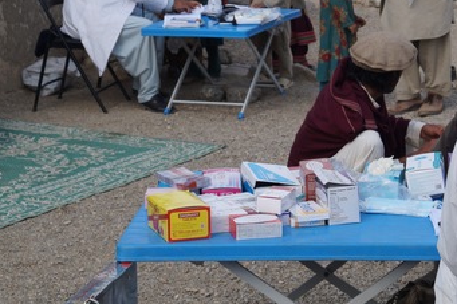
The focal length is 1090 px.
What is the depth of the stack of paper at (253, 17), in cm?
783.0
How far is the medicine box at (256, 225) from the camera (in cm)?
305.3
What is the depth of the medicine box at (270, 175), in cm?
342.2
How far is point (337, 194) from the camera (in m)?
3.152
